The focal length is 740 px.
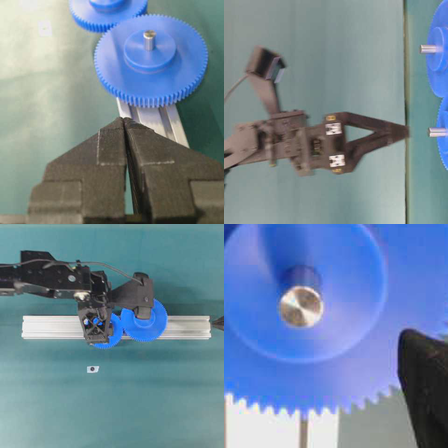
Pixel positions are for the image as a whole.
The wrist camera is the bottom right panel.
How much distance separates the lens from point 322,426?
0.288 m

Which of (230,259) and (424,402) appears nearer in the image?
(424,402)

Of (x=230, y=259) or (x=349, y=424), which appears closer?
(x=230, y=259)

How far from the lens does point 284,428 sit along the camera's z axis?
0.951 ft

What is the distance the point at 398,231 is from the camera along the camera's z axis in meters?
0.226

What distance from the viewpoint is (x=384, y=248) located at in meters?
0.227

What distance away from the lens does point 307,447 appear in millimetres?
293

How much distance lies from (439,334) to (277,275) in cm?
5.8

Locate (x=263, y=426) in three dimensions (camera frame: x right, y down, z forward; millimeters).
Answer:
(-28, 35, 289)

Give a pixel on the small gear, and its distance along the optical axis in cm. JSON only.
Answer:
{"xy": [301, 273], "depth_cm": 21.4}

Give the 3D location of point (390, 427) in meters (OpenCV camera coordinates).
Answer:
(0.023, 0.039, 0.317)

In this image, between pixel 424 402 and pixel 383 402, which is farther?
pixel 383 402

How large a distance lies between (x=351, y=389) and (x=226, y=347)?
1.72 inches

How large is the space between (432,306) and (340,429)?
99 mm

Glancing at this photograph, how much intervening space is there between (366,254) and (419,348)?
0.240ft

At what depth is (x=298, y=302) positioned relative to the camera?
205mm

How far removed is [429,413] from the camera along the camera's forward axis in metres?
0.148

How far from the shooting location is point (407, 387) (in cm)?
16.7
